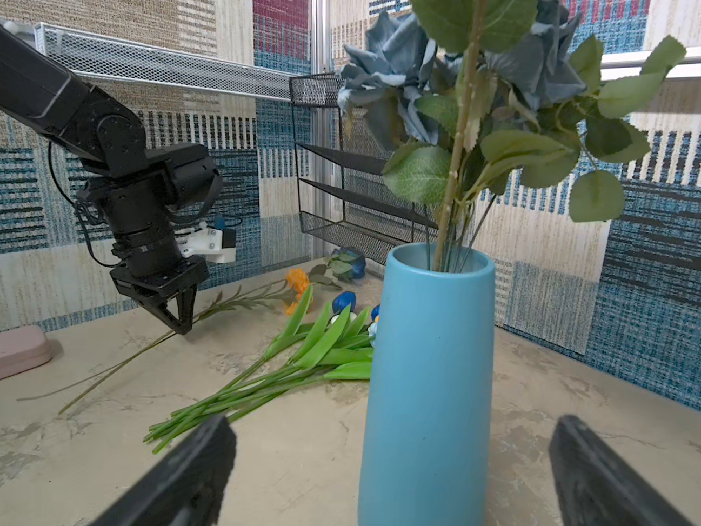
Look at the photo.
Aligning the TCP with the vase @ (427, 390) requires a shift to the right.
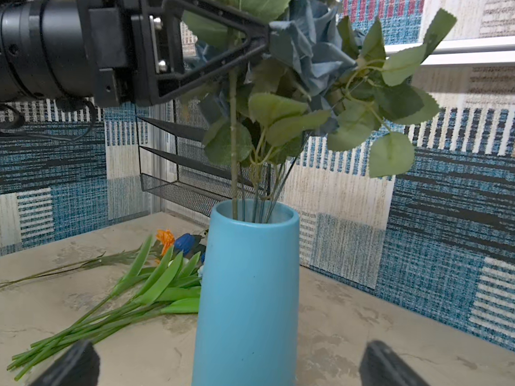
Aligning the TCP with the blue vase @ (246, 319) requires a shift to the right.
